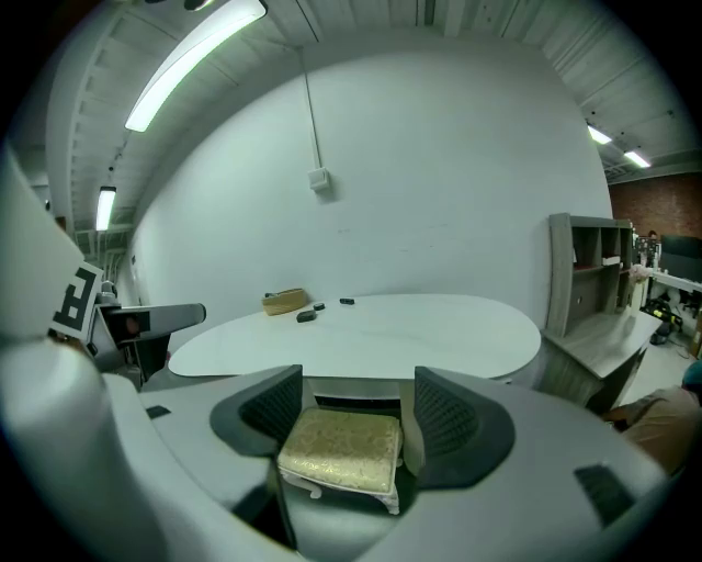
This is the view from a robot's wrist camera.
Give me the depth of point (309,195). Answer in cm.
Approx. 75.4 centimetres

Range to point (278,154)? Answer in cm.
Approx. 74.0 centimetres

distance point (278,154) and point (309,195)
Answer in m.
Approx. 0.350 metres

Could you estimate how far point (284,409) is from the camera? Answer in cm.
Approx. 6.9 centimetres

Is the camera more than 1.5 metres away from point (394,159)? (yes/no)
No

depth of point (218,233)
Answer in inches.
Approx. 36.3 inches

